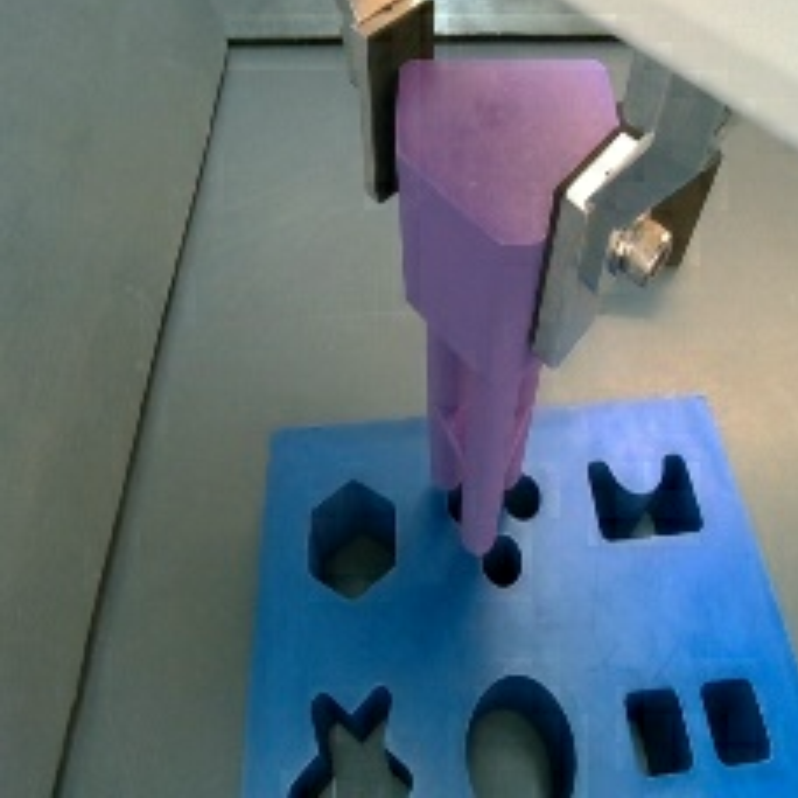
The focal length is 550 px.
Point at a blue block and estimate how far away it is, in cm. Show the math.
Position in the image: (638, 610)
Endpoints: (260, 598), (771, 598)
Apparent size = 771 - 260 = 511 px
Actual size ~ 22.4 cm
Depth = focal length * actual size / apparent size = 550 * 22.4 / 511 = 24.1 cm
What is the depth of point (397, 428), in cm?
27.4
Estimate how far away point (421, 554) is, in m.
0.24
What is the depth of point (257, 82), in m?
0.50
